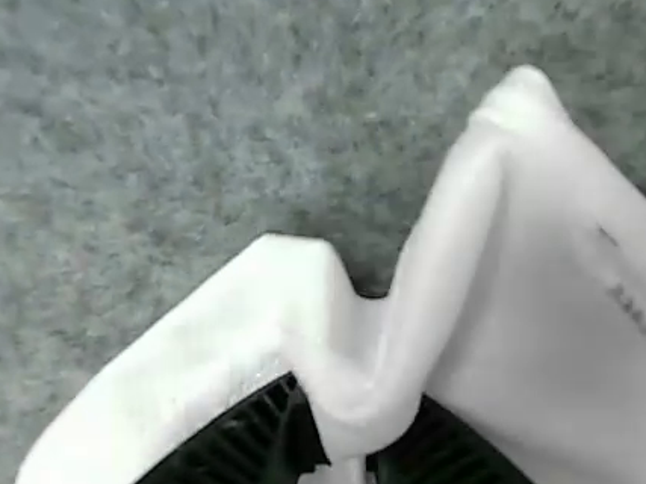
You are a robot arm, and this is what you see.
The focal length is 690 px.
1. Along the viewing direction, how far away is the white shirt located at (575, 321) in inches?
4.3
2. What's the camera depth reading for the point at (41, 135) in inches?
4.3
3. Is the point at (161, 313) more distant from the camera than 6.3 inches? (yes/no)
No.
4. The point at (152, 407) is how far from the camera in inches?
4.6
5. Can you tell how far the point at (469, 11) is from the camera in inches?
3.9
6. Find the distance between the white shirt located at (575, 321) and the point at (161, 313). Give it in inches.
2.7
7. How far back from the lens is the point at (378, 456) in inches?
4.1
